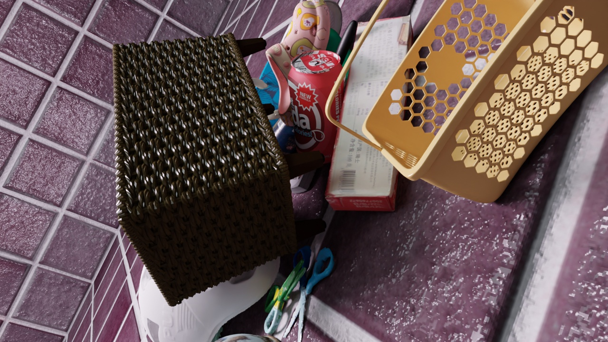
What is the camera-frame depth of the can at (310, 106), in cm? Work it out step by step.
Edge pixels: (325, 50), (325, 163)
Physical size across the line of sight ~ 15.3 cm
Apparent size = 163 - 50 = 113 px
Focal length ~ 440 px
Distance from the camera = focal length * physical size / apparent size = 440 * 15.3 / 113 = 59.6 cm
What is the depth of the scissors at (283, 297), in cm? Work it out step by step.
Edge pixels: (302, 259), (265, 332)
Physical size across the line of sight ~ 10.5 cm
Apparent size = sqrt((302 - 265)**2 + (332 - 259)**2) = 82 px
Distance from the camera = focal length * physical size / apparent size = 440 * 10.5 / 82 = 56.3 cm
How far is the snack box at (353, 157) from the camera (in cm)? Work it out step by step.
Edge pixels: (378, 19), (359, 211)
Physical size across the line of sight ~ 23.7 cm
Apparent size = sqrt((378 - 359)**2 + (211 - 19)**2) = 193 px
Distance from the camera = focal length * physical size / apparent size = 440 * 23.7 / 193 = 54.0 cm
